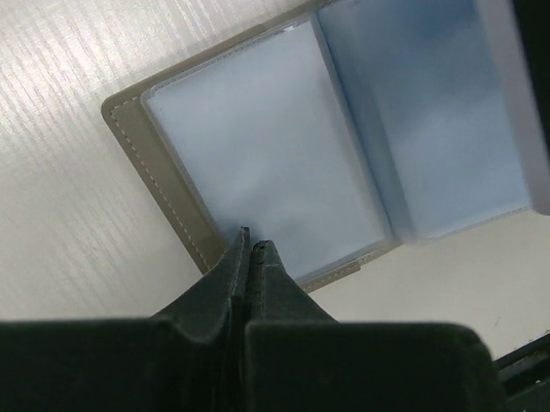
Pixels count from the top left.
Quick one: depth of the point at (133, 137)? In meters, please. roughly 0.139 m
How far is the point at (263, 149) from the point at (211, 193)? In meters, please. roughly 0.025 m
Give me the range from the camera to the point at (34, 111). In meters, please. roughly 0.132 m
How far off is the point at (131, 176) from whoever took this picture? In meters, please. roughly 0.145 m
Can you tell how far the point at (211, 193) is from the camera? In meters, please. roughly 0.146 m
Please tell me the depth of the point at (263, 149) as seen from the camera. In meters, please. roughly 0.142 m
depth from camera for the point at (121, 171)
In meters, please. roughly 0.144 m
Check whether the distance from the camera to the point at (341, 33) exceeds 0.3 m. no
